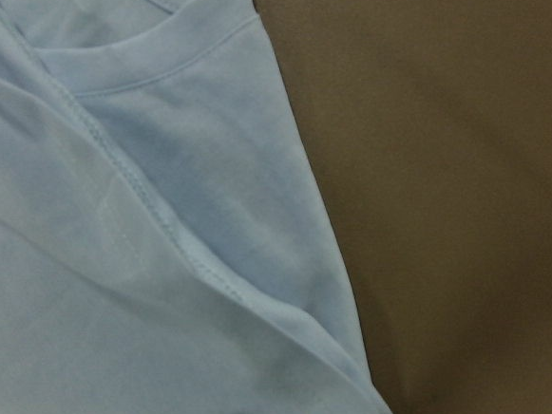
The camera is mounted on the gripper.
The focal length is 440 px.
Measured from the camera, the point at column 448, row 105 is 6 inches away.
In the real scene, the point at column 502, row 142 and the point at column 425, row 270 are separated by 2 inches, point to point.
The camera sees the point at column 425, row 270 at a depth of 6 inches.
